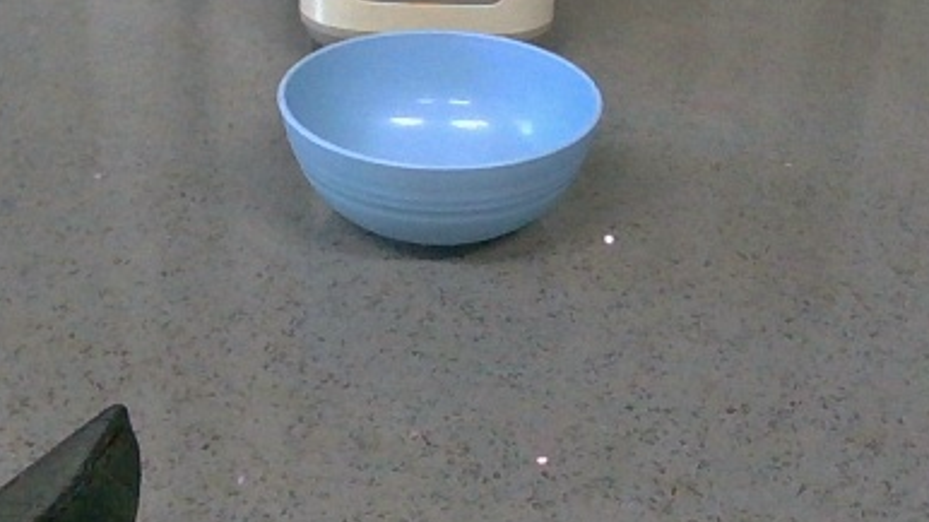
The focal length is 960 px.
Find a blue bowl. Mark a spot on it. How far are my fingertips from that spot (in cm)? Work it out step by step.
Where the fingertips would meet: at (523, 442), depth ≈ 10.2 cm
Blue bowl: at (436, 131), depth ≈ 46.8 cm
Forward = object depth − fingertip depth = 46.8 − 10.2 = 36.6 cm
Right of the fingertips ≈ -1.0 cm
Down from the fingertips ≈ -7.4 cm
Distance = √(forward² + right² + down²) = √(36.6² + (-1.0)² + (-7.4)²) = 37.4 cm
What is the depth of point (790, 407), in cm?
32.8
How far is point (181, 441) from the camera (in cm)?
30.6
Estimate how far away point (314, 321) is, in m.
0.36
